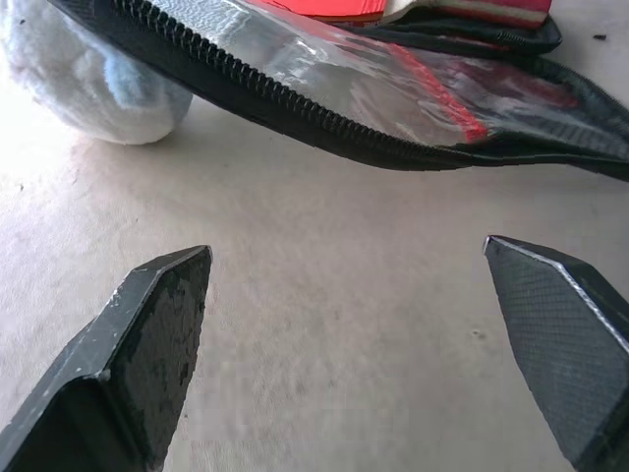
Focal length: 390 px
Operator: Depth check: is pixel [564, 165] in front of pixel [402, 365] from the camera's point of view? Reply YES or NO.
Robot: NO
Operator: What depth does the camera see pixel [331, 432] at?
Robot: 0.104 m
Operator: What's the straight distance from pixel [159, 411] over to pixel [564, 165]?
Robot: 0.190 m
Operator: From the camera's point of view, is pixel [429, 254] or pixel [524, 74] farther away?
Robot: Pixel [524, 74]
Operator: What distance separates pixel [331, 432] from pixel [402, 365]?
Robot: 0.028 m
